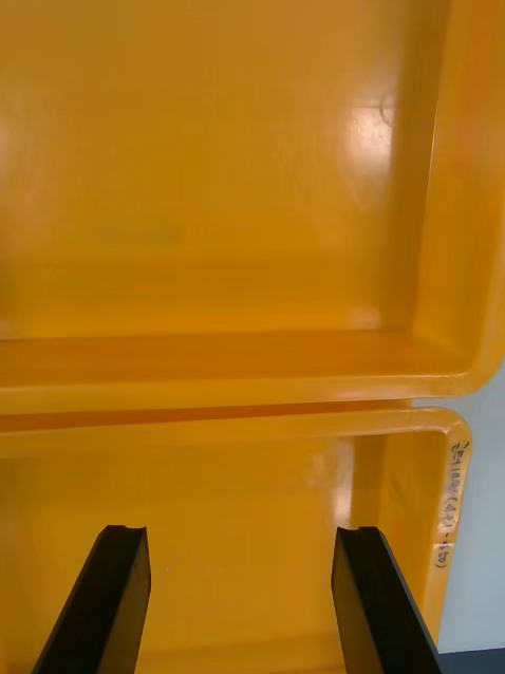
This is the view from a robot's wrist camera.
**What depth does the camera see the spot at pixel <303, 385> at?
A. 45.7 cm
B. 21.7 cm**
B.

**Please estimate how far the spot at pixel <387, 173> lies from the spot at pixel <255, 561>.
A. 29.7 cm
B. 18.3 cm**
A.

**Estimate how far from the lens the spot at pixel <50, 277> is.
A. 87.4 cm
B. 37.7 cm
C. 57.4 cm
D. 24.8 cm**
D.

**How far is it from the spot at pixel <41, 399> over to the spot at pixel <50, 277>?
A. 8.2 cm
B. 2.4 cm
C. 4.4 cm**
A.

